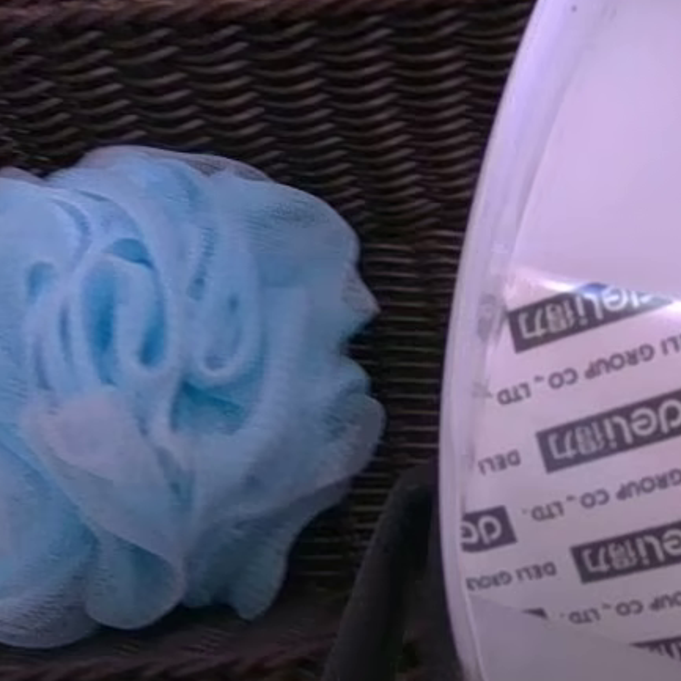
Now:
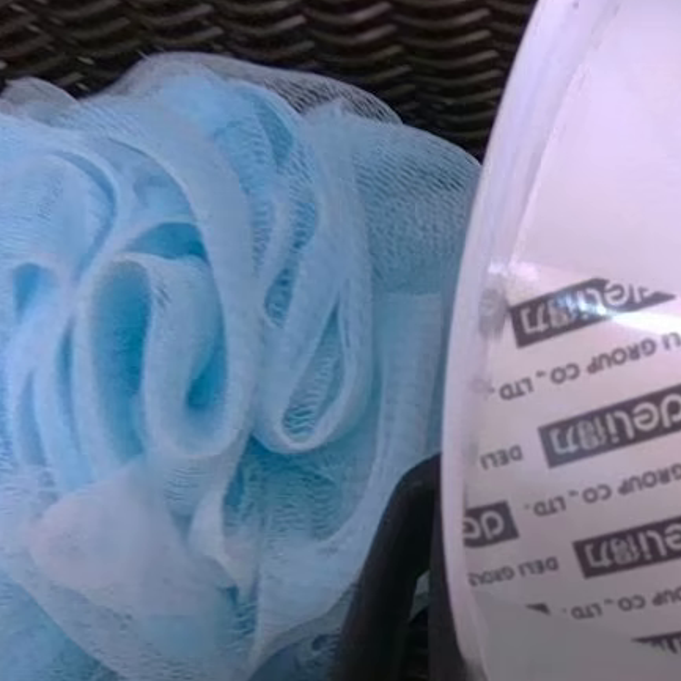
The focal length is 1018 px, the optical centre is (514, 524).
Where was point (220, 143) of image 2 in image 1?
[154, 195]
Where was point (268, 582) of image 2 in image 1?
[200, 463]
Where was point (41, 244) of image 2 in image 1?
[47, 251]
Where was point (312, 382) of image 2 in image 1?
[221, 340]
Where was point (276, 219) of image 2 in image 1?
[193, 240]
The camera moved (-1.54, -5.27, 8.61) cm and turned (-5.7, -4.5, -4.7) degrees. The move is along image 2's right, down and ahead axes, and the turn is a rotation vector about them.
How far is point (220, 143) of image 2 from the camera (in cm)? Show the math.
Same point in image 1: (154, 195)
Lens distortion: small
Corrected for the turn = (154, 195) rotated by (5.7, 4.5, 4.7) degrees = (262, 62)
Parallax in y = 62 - 143 = -81 px
Pixels from centre = 62 - 524 = -462 px
Depth = (focal length * move down - pixels from centre * move ahead) / parallax = (1018 * (-5.27) - (-462) * 8.61) / (-81) = (-5364.86 - (-3977.82)) / (-81) = -1387.04 / (-81) = 17.1 cm
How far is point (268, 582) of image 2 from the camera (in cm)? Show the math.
Same point in image 1: (200, 463)
Lens distortion: small
Corrected for the turn = (200, 463) rotated by (5.7, 4.5, 4.7) degrees = (292, 341)
Parallax in y = 341 - 582 = -241 px
Pixels from centre = 341 - 524 = -183 px
Depth = (focal length * move down - pixels from centre * move ahead) / parallax = (1018 * (-5.27) - (-183) * 8.61) / (-241) = (-5364.86 - (-1575.63)) / (-241) = -3789.23 / (-241) = 15.7 cm
